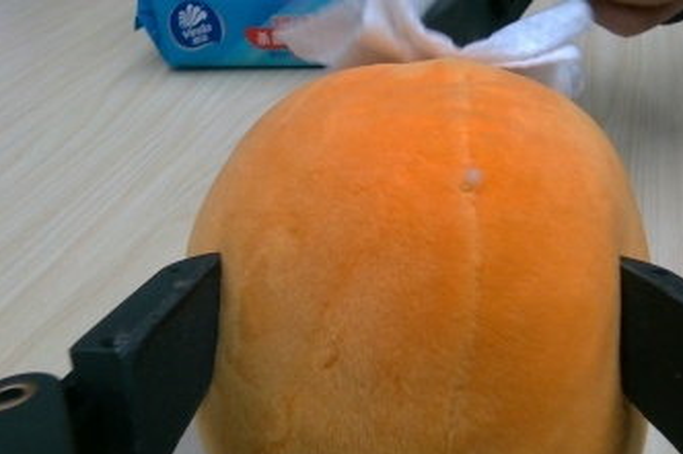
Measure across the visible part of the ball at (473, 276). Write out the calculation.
True span: about 7.1 cm
Opposite edges: (225, 276), (618, 276)
Span in pixels = 618 - 225 = 393 px
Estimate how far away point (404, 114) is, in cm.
8.1
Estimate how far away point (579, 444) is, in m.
0.07
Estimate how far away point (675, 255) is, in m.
0.19
